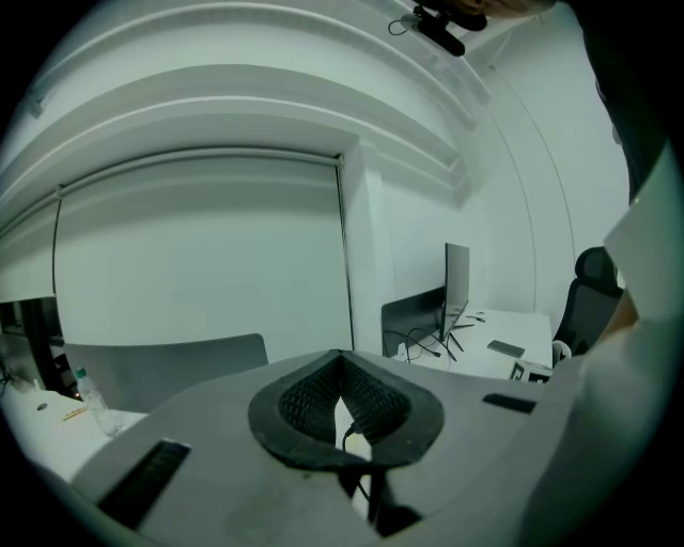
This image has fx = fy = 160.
Camera distance of point [480, 348]? (Unit: centimeters) Answer: Depth: 53.1 cm.
I need the actual distance from point [487, 309] to point [480, 348], not the on-screen one. (Unit: centimeters) Answer: Best guess: 76.9 cm.
Which has the lower depth value, point [487, 309] or point [309, 188]? Answer: I'd say point [309, 188].
whats closer to the camera point [416, 158] or point [488, 308] Answer: Going with point [416, 158].
For this image, determine the depth of point [461, 222]. (Unit: centimeters) Answer: Maybe 111.4 cm.
How far is point [271, 167] from where the picture was taken? (Unit: centimeters) Answer: 66.0 cm, roughly.
